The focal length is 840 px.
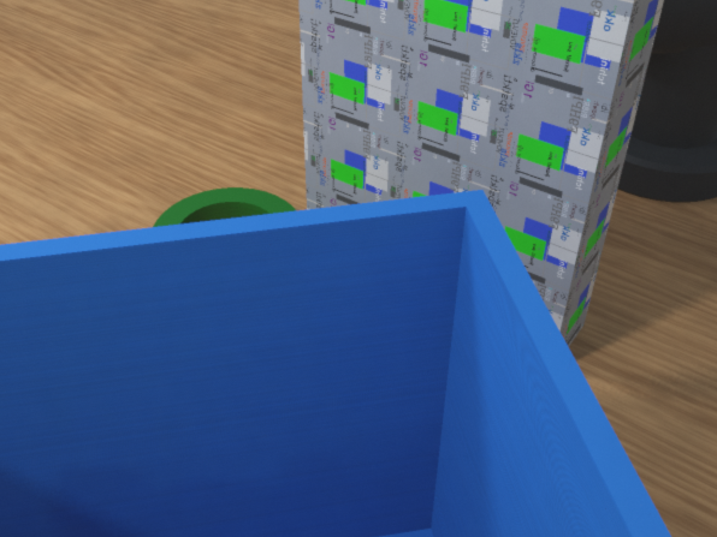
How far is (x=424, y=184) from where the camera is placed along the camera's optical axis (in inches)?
20.72

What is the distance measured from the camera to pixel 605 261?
64.0 cm

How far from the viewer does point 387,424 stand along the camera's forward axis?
0.398 m

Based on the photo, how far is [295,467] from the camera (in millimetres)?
406

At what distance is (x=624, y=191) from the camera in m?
0.705

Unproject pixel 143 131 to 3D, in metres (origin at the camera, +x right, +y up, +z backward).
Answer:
(-0.201, 0.128, -0.777)

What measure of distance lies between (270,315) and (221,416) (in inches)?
2.46

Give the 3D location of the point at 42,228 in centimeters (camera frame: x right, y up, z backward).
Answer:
(-25.3, 3.2, -66.5)

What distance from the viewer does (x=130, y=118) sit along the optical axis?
795 millimetres

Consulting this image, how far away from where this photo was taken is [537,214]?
489 millimetres

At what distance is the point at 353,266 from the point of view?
0.330m

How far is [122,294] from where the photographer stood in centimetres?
31.7

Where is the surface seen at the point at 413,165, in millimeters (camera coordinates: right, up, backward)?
(34, 64, -523)
